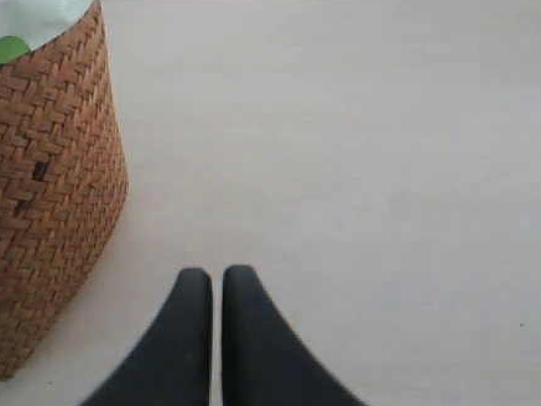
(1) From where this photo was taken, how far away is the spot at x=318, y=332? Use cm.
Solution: 32.2
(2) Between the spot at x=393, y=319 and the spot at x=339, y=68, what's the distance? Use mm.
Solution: 263
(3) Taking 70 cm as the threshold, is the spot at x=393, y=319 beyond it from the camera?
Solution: No
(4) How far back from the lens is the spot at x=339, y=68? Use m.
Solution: 0.527
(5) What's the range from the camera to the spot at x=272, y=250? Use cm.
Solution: 36.5
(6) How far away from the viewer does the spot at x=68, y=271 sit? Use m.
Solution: 0.310
